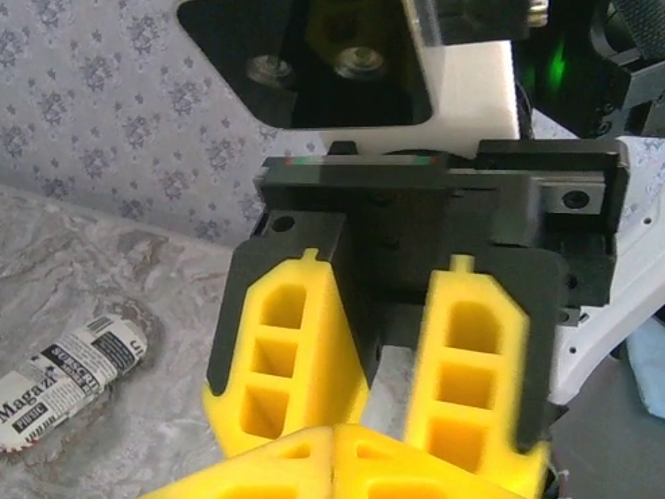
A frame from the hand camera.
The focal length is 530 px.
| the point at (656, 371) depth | 28.1 in |
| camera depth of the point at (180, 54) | 25.6 in |
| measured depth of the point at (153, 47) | 25.5 in |
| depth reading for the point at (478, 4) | 3.5 in |
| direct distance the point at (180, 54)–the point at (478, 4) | 24.9 in |
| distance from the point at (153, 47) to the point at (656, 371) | 30.7 in |
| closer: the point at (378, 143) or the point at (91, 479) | The point at (378, 143) |
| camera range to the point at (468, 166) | 5.6 in |
